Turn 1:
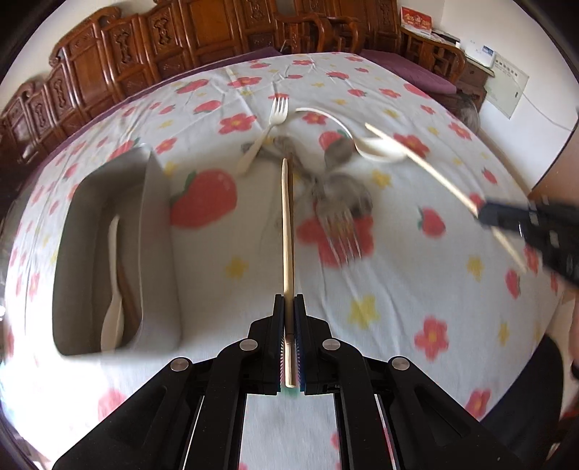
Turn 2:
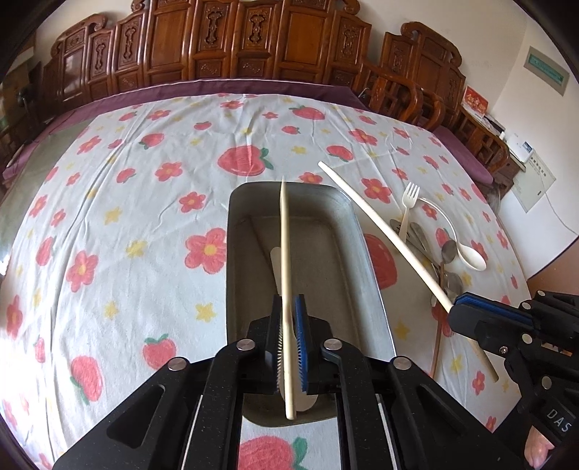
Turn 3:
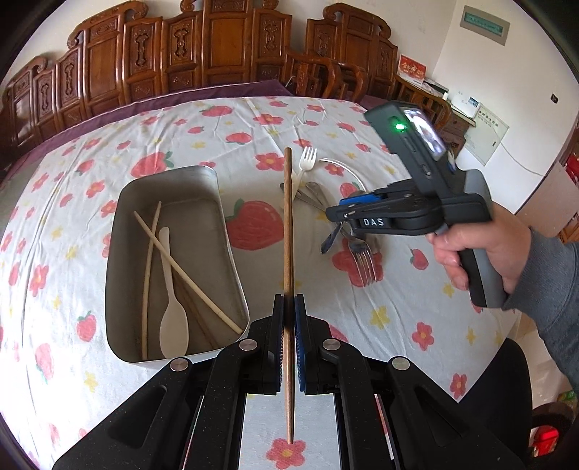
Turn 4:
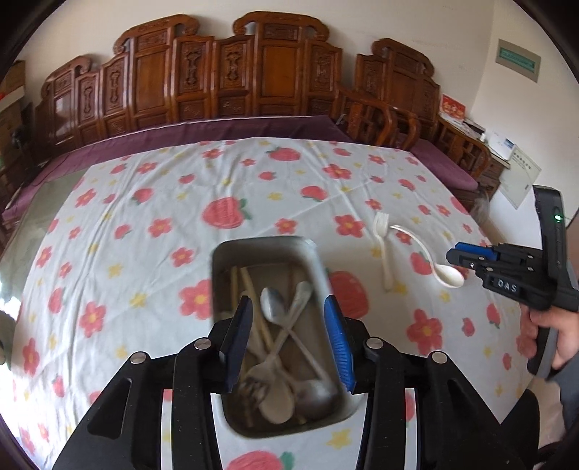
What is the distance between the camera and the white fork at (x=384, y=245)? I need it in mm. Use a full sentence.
The scene depth at the white fork at (x=384, y=245) is 348 mm.
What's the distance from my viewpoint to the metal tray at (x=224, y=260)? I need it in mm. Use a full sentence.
The metal tray at (x=224, y=260) has a depth from the camera of 257 mm.
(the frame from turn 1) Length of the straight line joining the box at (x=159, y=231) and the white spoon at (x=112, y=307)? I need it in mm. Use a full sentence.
The white spoon at (x=112, y=307) lies at a distance from the box at (x=159, y=231) of about 86 mm.
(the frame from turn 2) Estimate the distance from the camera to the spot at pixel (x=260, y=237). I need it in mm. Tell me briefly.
The depth of the spot at pixel (x=260, y=237) is 240 mm.
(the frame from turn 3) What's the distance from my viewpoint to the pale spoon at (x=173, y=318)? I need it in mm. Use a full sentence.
Seen from the camera, the pale spoon at (x=173, y=318) lies at a depth of 179 mm.
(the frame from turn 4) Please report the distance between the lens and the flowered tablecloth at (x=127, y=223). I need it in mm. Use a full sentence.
The estimated depth of the flowered tablecloth at (x=127, y=223) from the camera is 319 mm.
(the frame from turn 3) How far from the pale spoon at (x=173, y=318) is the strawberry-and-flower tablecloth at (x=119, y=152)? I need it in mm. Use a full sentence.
As the crow flies, the strawberry-and-flower tablecloth at (x=119, y=152) to the pale spoon at (x=173, y=318) is 383 mm.
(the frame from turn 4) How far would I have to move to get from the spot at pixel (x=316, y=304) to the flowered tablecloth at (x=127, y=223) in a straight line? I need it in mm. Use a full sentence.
The vector from the spot at pixel (x=316, y=304) to the flowered tablecloth at (x=127, y=223) has a length of 346 mm.
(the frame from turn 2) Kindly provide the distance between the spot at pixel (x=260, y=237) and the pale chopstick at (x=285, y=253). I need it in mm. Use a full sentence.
The direct distance between the spot at pixel (x=260, y=237) and the pale chopstick at (x=285, y=253) works out to 101 mm.
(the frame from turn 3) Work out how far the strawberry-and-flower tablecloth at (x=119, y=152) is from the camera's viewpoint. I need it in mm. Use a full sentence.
The estimated depth of the strawberry-and-flower tablecloth at (x=119, y=152) from the camera is 327 mm.
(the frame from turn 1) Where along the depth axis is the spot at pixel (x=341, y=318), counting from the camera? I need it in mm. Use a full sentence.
The distance from the camera to the spot at pixel (x=341, y=318) is 154 mm.
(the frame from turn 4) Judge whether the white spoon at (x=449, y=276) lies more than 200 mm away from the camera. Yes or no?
Yes
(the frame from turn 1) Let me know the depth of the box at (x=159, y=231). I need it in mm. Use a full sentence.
The distance between the camera and the box at (x=159, y=231) comes out to 165 mm.
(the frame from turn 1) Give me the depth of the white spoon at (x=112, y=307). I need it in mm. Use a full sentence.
The camera sees the white spoon at (x=112, y=307) at a depth of 149 mm.
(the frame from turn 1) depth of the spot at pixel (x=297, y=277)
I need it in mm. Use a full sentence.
Looking through the camera, the spot at pixel (x=297, y=277) is about 170 mm away.
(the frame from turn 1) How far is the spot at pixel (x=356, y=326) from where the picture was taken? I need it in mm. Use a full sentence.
The camera sees the spot at pixel (x=356, y=326) at a depth of 151 mm.
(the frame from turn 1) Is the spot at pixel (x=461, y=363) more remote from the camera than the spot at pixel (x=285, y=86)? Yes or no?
No
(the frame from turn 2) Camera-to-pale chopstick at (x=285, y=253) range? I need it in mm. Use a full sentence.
The camera is separated from the pale chopstick at (x=285, y=253) by 144 mm.
